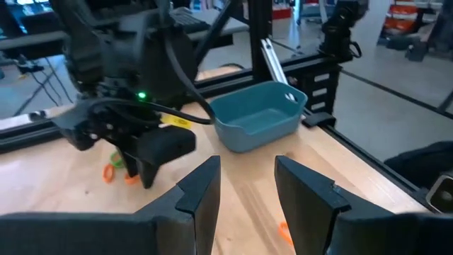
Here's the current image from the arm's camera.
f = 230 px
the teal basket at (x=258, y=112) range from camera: 44.7 cm
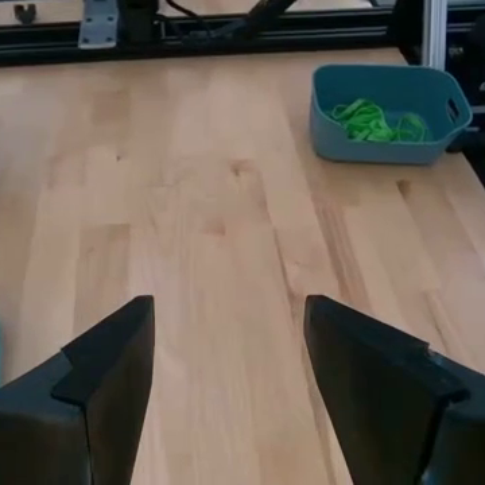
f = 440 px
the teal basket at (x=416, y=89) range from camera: 49.1 cm
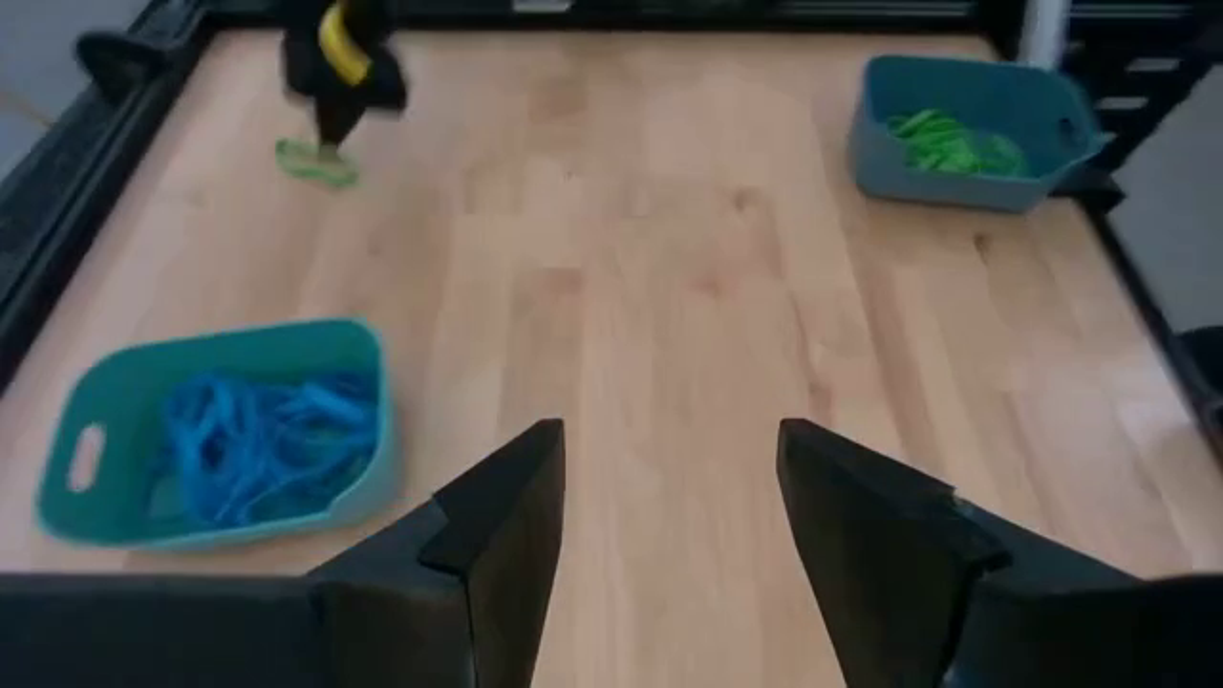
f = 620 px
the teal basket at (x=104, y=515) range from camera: 29.8 cm
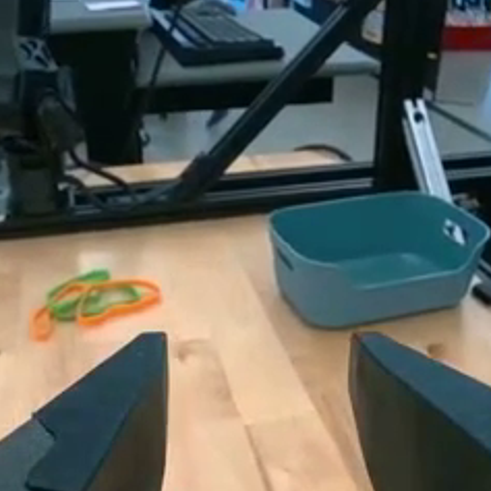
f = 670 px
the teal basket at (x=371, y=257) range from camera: 57.4 cm
